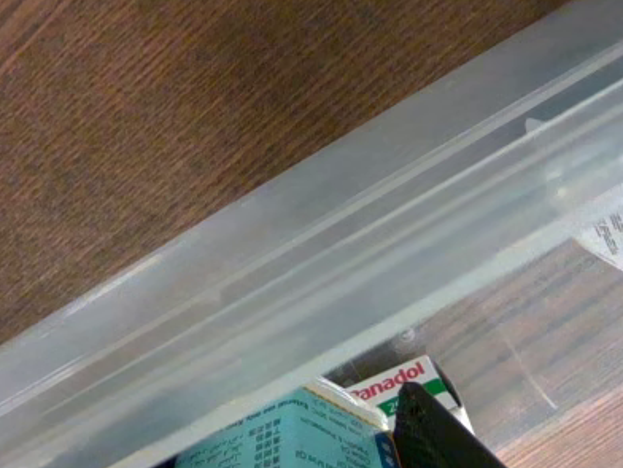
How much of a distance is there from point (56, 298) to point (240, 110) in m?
0.073

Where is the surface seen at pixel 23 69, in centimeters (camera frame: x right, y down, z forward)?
(-7.0, -4.0, 12.1)

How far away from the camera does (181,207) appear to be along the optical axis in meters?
0.135

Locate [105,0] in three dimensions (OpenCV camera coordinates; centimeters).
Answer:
(-4.8, -5.5, 11.8)

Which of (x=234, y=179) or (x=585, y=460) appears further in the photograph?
(x=585, y=460)

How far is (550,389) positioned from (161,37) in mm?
151

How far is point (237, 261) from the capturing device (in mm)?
136

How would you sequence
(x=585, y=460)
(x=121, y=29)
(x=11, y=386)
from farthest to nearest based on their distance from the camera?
(x=585, y=460) → (x=11, y=386) → (x=121, y=29)

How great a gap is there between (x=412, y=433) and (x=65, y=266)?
0.101m

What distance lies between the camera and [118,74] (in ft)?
0.405

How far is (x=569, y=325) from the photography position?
0.512ft

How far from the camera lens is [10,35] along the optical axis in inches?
4.68

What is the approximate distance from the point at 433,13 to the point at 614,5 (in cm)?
4.3

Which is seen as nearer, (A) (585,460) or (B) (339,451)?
(B) (339,451)

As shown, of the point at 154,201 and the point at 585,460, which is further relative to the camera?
the point at 585,460

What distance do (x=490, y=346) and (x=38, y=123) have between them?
139mm

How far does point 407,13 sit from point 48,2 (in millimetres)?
85

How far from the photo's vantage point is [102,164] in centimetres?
13.0

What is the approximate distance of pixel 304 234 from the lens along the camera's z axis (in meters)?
0.134

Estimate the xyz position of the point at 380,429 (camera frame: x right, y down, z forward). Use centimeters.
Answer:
(1.2, 3.4, 9.0)

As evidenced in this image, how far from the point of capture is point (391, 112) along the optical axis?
0.430 feet

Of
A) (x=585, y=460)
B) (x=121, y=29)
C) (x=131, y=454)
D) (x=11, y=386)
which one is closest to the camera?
(x=131, y=454)

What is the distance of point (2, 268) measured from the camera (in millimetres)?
136
